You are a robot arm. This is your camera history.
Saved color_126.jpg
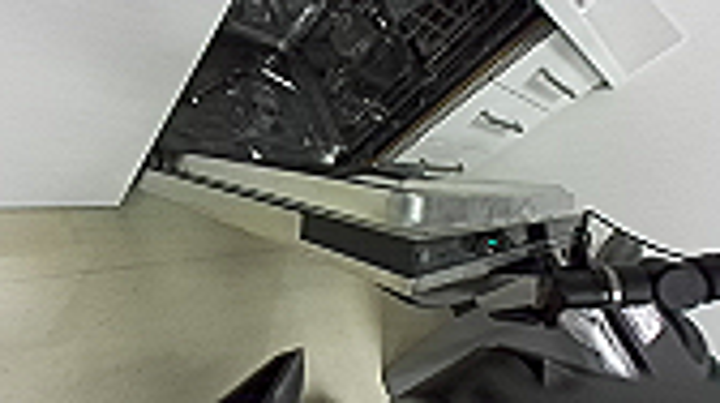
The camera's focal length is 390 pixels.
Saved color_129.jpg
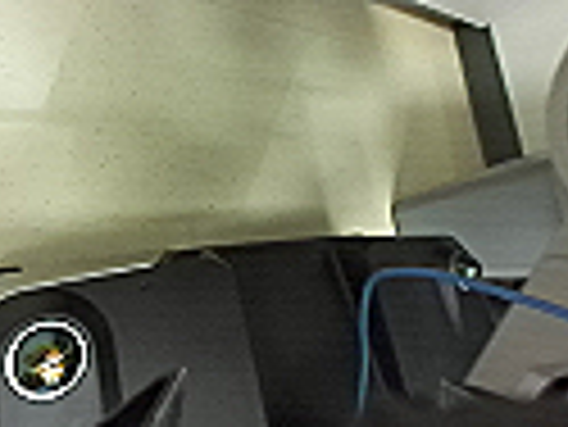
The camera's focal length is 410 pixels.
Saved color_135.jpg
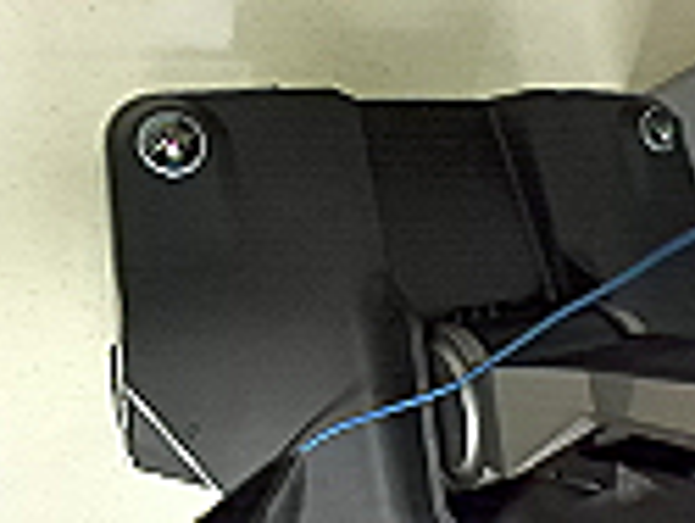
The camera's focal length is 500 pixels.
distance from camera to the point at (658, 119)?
57.4 cm.

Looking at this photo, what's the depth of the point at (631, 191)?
55.1 cm.

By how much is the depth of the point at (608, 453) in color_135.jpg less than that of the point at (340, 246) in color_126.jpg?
12.4 cm.

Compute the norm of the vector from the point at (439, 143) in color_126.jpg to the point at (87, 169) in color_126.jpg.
90.6 cm.

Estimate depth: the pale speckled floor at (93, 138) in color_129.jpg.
61.3 cm.

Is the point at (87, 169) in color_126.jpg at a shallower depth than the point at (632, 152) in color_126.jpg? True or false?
True.

